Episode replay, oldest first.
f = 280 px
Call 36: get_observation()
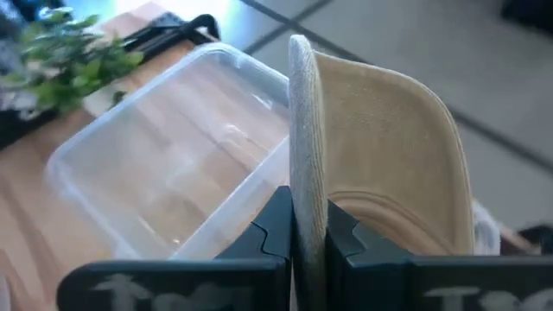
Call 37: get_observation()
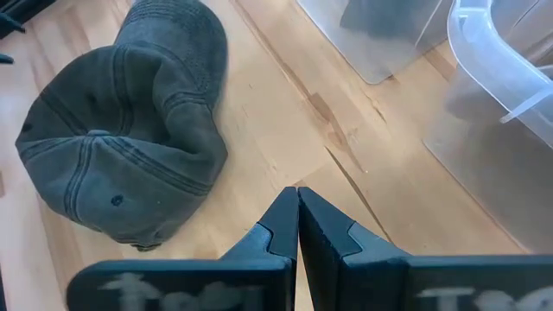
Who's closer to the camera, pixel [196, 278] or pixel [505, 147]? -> Pixel [196, 278].
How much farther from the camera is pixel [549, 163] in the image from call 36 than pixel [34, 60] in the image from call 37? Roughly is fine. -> 3 ft.
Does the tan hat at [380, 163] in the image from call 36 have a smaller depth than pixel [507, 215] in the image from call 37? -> Yes.
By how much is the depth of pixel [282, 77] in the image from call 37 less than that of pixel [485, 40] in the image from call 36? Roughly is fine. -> 5 ft.
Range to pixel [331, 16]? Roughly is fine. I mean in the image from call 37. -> Around 1 ft.
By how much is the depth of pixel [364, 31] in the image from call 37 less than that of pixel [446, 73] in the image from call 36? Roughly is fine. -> 4 ft.
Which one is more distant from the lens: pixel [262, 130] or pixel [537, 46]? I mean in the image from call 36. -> Pixel [537, 46].
